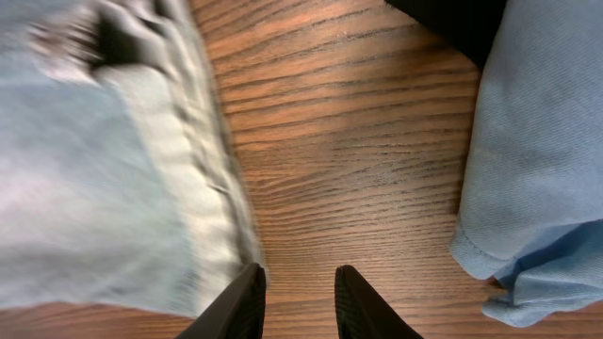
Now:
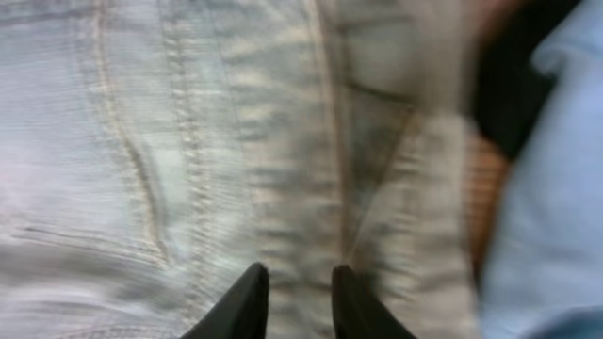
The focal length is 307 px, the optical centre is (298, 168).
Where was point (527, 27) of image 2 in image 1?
out of view
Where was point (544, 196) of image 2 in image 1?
[522, 87]
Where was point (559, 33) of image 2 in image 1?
out of view
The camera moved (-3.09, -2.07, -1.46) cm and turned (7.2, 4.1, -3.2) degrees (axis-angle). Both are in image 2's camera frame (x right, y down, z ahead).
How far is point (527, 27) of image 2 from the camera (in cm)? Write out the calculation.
In image 1: out of view, so can't triangulate
Depth: about 11.2 cm
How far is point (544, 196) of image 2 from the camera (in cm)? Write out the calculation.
In image 1: (522, 87)
Lens distortion: small
With the camera's turn undone = (522, 87) rotated by (-7.2, -4.1, 3.2) degrees = (488, 141)
Parallax in x = 488 - 544 = -56 px
Pixels from centre = 488 - 298 = 190 px
Depth = (focal length * move right - pixels from centre * move ahead) / parallax = (307 * (-3.09) - 190 * (-1.46)) / (-56) = (-948.63 - (-277.4)) / (-56) = -671.23 / (-56) = 12.0 cm
